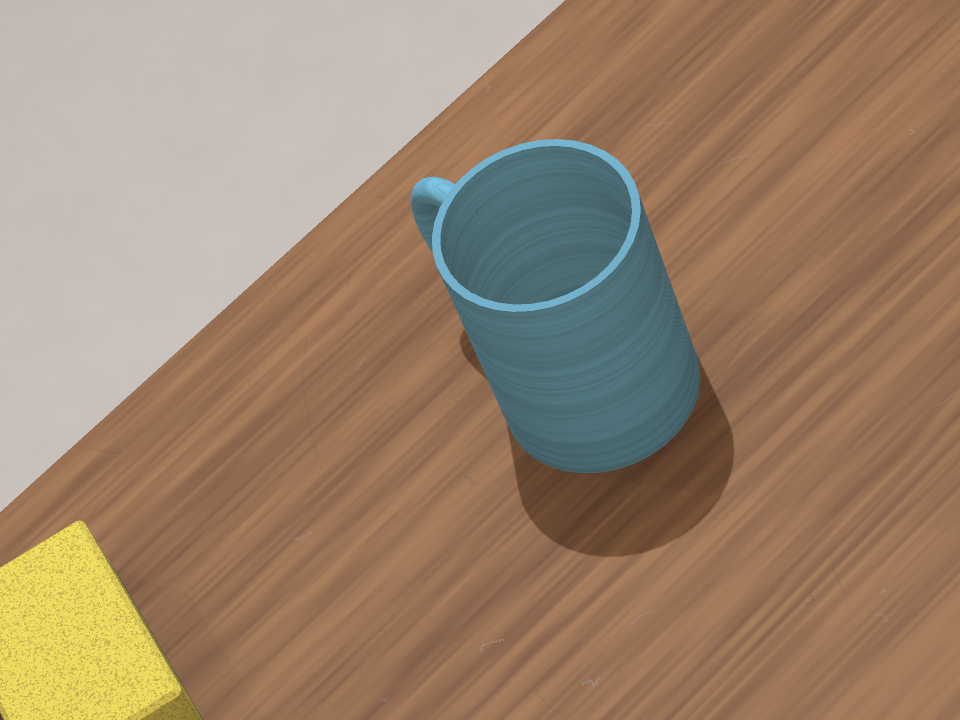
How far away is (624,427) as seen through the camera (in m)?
1.190

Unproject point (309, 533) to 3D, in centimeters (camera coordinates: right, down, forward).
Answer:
(-6.2, 6.3, 122.6)

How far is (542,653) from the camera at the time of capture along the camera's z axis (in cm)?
117.1

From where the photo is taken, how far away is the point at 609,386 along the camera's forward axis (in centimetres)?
117.0

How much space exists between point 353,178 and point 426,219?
46.92 inches

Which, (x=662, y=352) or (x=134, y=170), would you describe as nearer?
(x=662, y=352)

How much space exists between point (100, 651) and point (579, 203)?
0.755 ft

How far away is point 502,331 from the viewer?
1.145 metres

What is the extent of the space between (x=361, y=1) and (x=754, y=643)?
1.408 meters

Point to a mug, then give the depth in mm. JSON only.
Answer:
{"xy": [584, 345], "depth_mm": 1149}

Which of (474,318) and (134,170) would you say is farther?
(134,170)

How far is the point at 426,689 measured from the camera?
3.855ft

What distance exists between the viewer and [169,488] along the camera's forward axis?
1254mm

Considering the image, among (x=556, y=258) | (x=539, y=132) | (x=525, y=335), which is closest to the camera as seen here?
(x=525, y=335)

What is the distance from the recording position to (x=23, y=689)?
117.5 cm

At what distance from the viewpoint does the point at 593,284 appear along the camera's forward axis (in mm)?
1130

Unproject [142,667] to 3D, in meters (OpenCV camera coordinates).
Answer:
(-0.117, 0.106, 1.168)
